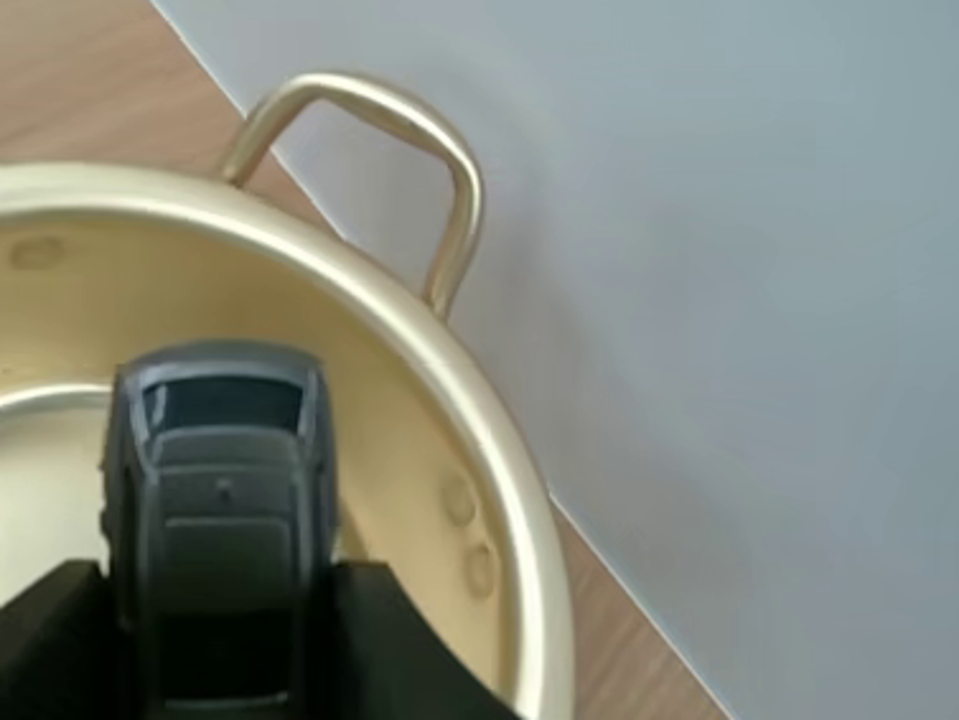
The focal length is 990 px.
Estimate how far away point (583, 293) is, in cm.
22.2
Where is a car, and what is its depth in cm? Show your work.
Position in the image: (222, 591)
Edge pixels: (120, 633), (310, 628)
Apparent size = sqrt((310 - 120)**2 + (633 - 628)**2) = 190 px
Real size ~ 2.2 cm
Distance = focal length * real size / apparent size = 990 * 2.2 / 190 = 11.5 cm
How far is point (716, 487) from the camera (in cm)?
22.1
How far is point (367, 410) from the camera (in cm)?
19.0
